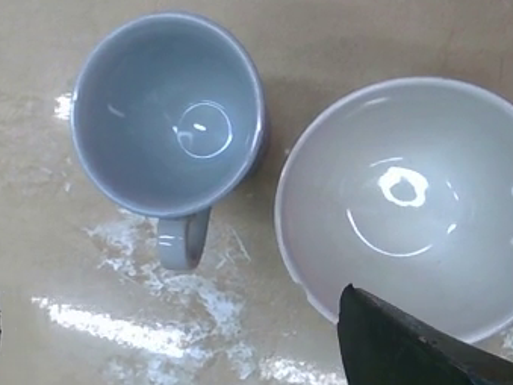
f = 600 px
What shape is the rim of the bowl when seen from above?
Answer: Round
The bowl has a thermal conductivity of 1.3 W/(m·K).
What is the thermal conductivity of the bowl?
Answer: 1.3 W/(m·K)
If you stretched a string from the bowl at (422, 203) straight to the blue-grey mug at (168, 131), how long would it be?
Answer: Best guess: 0.137 m.
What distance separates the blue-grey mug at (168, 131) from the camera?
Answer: It's roughly 0.322 m from the lens.
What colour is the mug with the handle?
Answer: Light blue-grey
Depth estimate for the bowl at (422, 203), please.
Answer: Somewhere near 0.303 m.
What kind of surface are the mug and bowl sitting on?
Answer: They are on a shiny, tan surface with pale scuffed patches.
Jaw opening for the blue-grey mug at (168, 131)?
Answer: I'd estimate 0.085 m.
